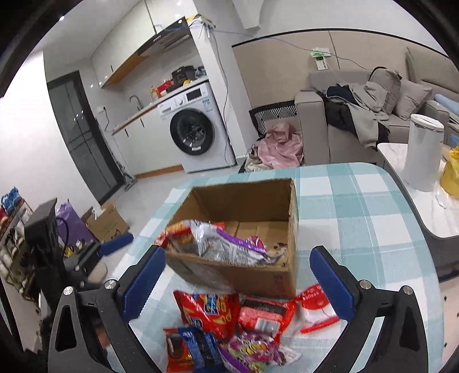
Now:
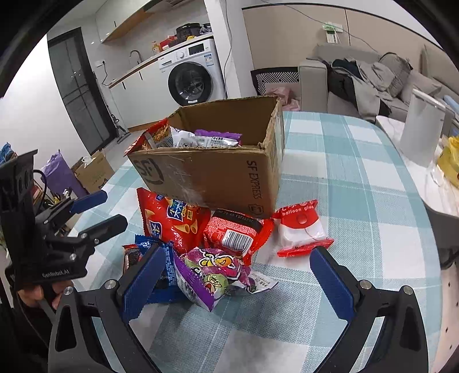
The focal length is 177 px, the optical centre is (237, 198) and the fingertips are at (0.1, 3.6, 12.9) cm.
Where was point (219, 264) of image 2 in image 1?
[256, 350]
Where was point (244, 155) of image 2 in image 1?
[271, 272]
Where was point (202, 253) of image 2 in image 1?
[241, 341]
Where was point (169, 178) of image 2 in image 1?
[199, 274]
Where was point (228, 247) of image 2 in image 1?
[260, 331]
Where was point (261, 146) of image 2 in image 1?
[284, 263]
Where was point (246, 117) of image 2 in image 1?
[260, 199]
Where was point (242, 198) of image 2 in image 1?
[268, 290]
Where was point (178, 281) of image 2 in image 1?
[225, 364]
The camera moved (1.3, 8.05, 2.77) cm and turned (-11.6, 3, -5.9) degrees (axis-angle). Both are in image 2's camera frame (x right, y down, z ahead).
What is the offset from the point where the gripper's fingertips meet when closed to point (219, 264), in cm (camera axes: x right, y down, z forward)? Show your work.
In image 1: (256, 350)
Lens distortion: too large to triangulate
Depth: about 13.3 cm
Right of the camera: about -1.4 cm
Down from the camera: about 5.2 cm
Offset = (right, down, depth) - fingertips = (-1.4, 5.2, 13.3) - (0.1, 3.6, 12.9) = (-1.5, 1.6, 0.4) cm
Is that point where the fingertips would close? maybe
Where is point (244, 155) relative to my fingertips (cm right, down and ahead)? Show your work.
In image 1: (271, 272)
Lens distortion: too large to triangulate
Depth: about 15.3 cm
Right of the camera = (x - centre x) * depth / focal length = (244 - 237) * 15.3 / 177 = 0.6 cm
Down from the camera = (y - centre y) * depth / focal length = (155 - 198) * 15.3 / 177 = -3.7 cm
Offset = (right, down, depth) - fingertips = (0.6, -3.7, 15.3) - (0.1, 3.6, 12.9) = (0.5, -7.3, 2.4) cm
Is that point where the fingertips would close? no
